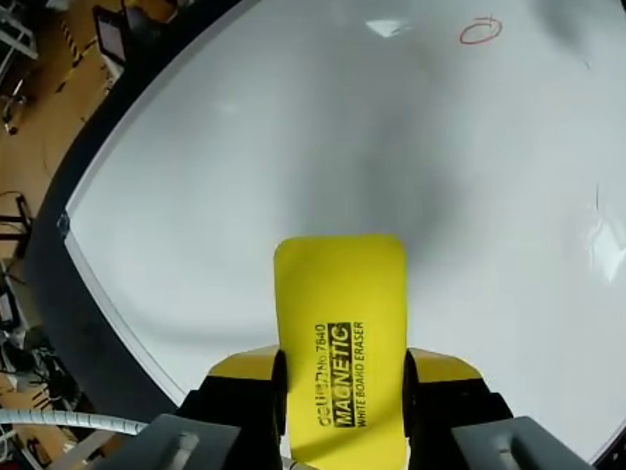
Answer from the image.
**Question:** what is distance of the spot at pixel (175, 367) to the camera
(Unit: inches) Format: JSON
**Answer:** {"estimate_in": 7.6}

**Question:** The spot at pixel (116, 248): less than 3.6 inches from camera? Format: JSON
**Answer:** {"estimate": false}

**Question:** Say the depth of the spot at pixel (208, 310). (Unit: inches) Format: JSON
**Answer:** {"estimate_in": 7.4}

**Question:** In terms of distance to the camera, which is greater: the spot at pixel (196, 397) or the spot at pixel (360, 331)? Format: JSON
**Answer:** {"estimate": "spot at pixel (360, 331)"}

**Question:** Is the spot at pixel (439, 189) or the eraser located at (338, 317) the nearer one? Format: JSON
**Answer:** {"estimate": "eraser located at (338, 317)"}

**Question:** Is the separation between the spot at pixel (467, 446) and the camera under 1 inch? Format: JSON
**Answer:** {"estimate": false}

